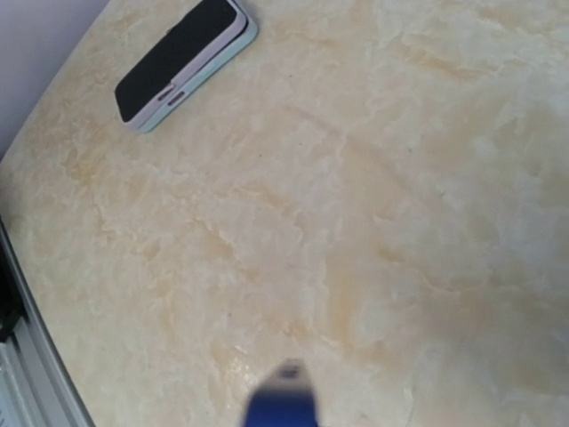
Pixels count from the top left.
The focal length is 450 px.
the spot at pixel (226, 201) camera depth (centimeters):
34.1
